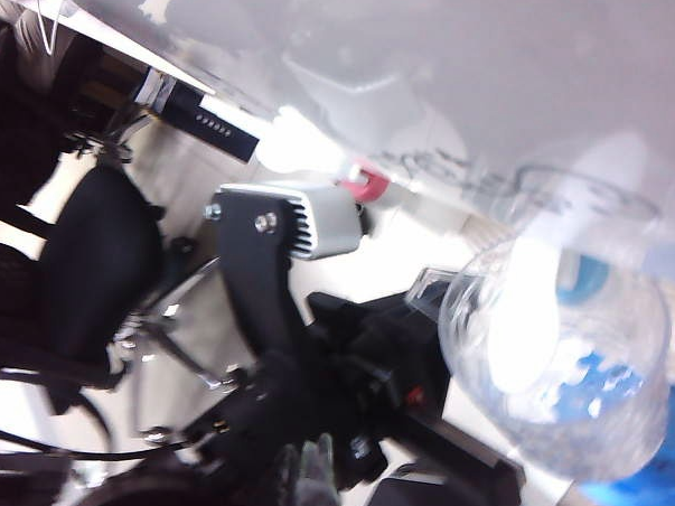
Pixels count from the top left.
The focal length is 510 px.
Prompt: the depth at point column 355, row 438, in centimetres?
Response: Roughly 19.0 centimetres

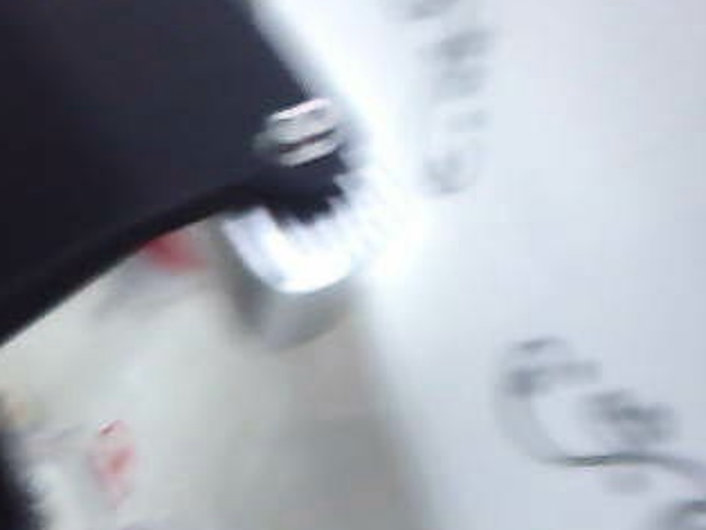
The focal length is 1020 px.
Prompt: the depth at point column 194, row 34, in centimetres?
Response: Roughly 13.7 centimetres

